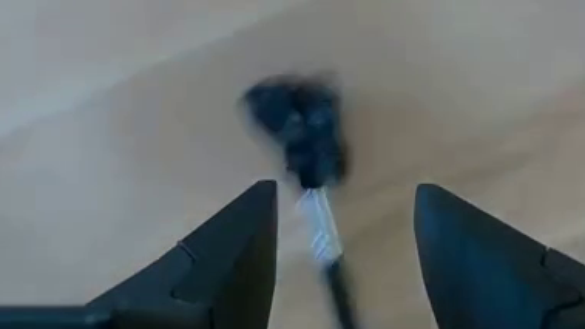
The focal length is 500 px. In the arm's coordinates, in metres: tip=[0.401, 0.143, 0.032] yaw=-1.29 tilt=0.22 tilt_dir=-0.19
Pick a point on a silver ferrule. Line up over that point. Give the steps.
Silver ferrule: at (326, 243)
Where the gripper would land: (345, 187)
Error right in the picture ≈ -0.004 m
Error up in the picture ≈ -0.015 m
Picture right, in the arm's axes = (cos(yaw), sin(yaw)) = (cos(-1.29), sin(-1.29)) = (0.277, -0.961)
Picture up, in the arm's axes = (-sin(yaw), cos(yaw)) = (0.961, 0.277)
Move = error right * picture right + error up * picture up = -0.004 * (0.277, -0.961) + (-0.015) * (0.961, 0.277) = (-0.016, 0.000) m
Target = tip + move = (0.401, 0.143) + (-0.016, 0.000) = (0.385, 0.143) m
Distance to move = sqrt((-0.016)^2 + 0.000^2) = 0.016 m
Already lined up (within 0.02 m)? 0.016 < 0.02, so yes
